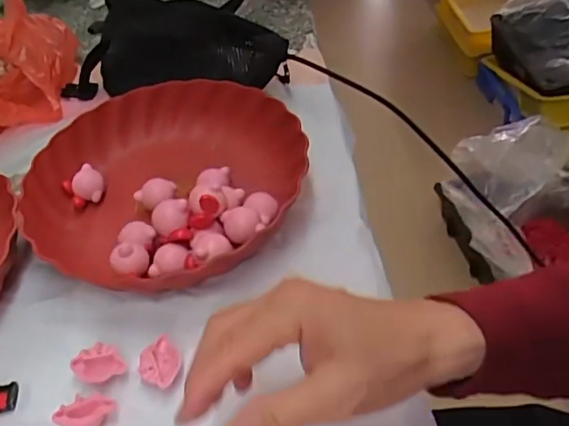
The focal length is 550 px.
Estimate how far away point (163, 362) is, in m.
0.368
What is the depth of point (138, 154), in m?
0.453
